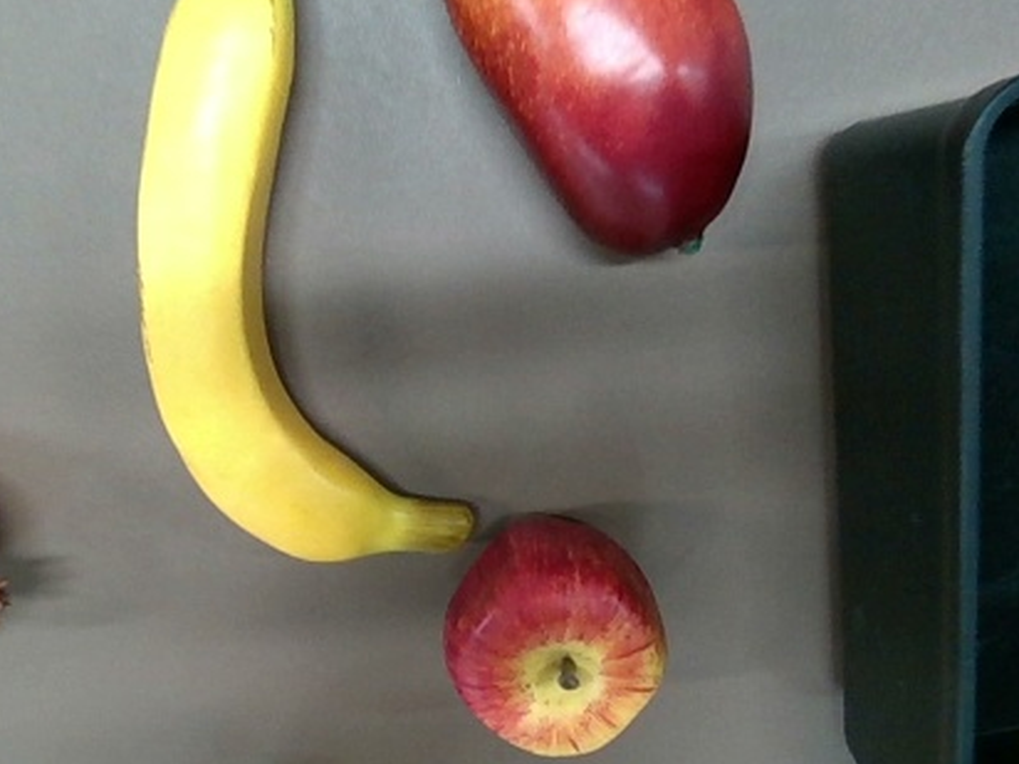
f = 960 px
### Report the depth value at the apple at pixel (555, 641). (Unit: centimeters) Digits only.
28.3

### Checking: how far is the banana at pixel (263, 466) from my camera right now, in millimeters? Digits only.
293

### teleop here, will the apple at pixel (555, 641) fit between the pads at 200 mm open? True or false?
True

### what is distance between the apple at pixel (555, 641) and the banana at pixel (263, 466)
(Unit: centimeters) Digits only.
10.3

